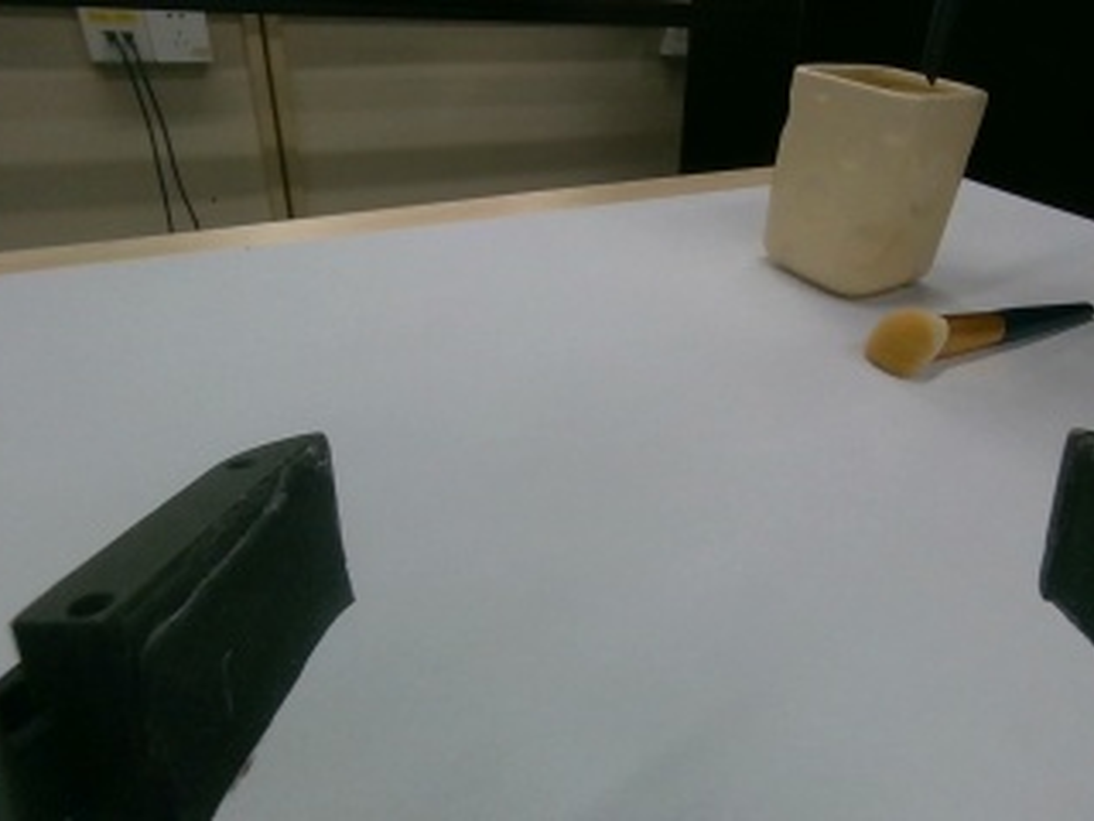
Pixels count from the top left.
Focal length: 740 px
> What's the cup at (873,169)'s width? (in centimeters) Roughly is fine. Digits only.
10
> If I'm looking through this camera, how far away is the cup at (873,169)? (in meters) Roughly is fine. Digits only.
0.37
